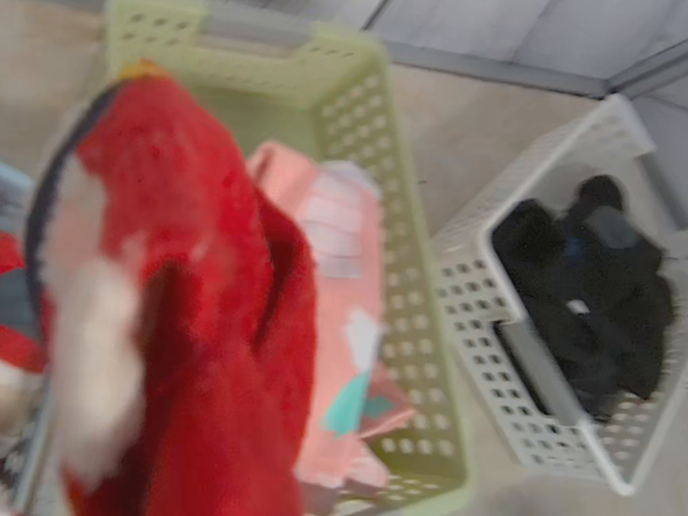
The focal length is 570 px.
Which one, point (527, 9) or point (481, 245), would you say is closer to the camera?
point (481, 245)

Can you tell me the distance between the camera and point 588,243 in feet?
1.868

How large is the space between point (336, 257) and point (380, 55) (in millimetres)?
158

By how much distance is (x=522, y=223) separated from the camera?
0.489 meters

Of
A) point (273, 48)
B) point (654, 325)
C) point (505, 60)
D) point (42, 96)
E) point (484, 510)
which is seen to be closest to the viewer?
point (42, 96)

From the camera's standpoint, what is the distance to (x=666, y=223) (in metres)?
0.652

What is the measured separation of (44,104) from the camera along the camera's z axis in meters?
0.326

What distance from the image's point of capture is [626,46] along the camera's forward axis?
2.474ft

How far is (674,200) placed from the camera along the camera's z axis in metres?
0.641

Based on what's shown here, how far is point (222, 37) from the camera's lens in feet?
1.141

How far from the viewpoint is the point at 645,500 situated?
650 millimetres

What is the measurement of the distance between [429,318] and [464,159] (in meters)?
0.244

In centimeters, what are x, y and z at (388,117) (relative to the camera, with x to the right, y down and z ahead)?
(2.8, -9.1, 41.1)

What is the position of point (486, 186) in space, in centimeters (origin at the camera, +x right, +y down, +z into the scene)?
(13.0, -6.8, 60.6)

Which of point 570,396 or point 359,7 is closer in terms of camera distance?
point 570,396

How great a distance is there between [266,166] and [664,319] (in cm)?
42.9

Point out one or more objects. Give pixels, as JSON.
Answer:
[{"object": "held sock", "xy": [193, 333]}]

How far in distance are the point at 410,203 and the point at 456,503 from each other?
171 mm
